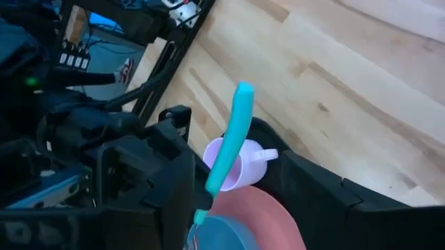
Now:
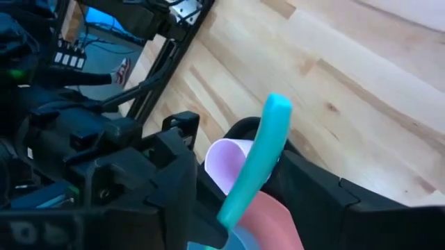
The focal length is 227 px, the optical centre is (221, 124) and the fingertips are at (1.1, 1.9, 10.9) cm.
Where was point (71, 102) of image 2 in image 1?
[78, 102]
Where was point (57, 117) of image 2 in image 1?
[69, 115]
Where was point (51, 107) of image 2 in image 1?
[63, 107]
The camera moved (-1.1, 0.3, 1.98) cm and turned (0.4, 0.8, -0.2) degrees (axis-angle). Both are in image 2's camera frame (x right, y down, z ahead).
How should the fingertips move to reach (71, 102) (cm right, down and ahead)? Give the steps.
Same point in image 1: (78, 102)
Lens distortion: small
With the camera's turn undone = (78, 102) rotated by (-0.4, -0.8, 0.2) degrees = (74, 103)
Parallax in x = 74 - 71 = 3 px, too small to triangulate
Depth by eye ~ 17.6 cm
Right of the camera ~ -11.8 cm
Down from the camera ~ -1.7 cm
Offset = (right, down, depth) - fingertips = (-11.8, -1.7, 17.6) - (1.1, 1.9, 10.9) = (-12.9, -3.6, 6.7) cm
Between the fingers? no
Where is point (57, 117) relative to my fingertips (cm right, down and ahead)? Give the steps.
Same point in image 1: (69, 115)
Lens distortion: small
With the camera's turn undone = (69, 115) rotated by (-0.4, -0.8, 0.2) degrees = (64, 116)
Parallax in x = 64 - 57 = 7 px, too small to triangulate
Depth by eye ~ 15.6 cm
Right of the camera = (x - centre x) * depth / focal length = (57 - 221) * 15.6 / 227 = -11.3 cm
Down from the camera = (y - centre y) * depth / focal length = (117 - 124) * 15.6 / 227 = -0.5 cm
Offset = (right, down, depth) - fingertips = (-11.3, -0.5, 15.6) - (1.1, 1.9, 10.9) = (-12.4, -2.4, 4.7) cm
Between the fingers? no
